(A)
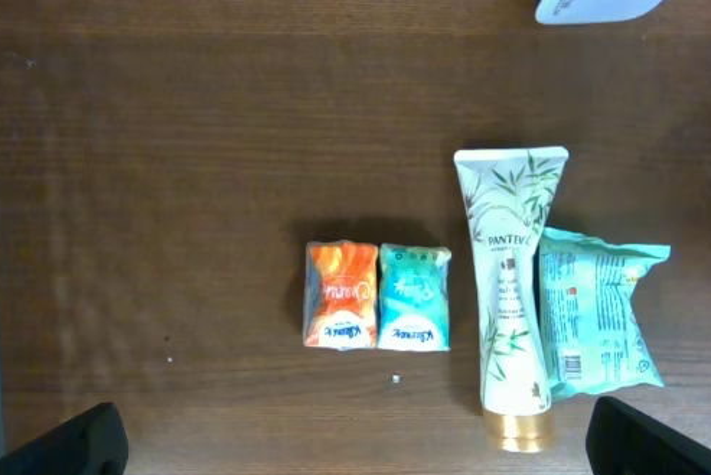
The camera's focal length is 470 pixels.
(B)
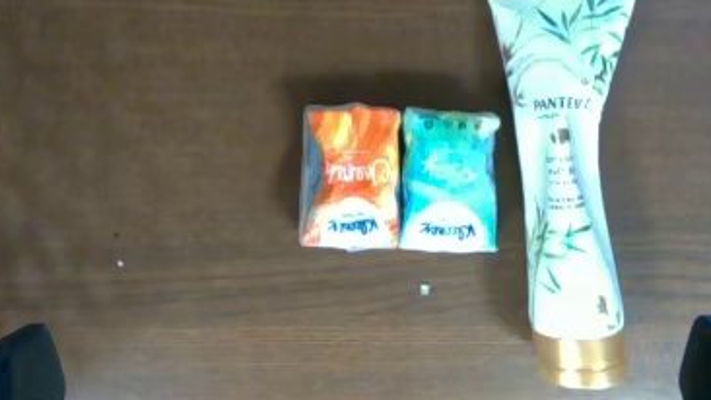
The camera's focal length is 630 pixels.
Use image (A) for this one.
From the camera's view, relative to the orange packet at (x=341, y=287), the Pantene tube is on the right.
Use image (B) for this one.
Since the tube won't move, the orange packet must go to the right in the image to meet it.
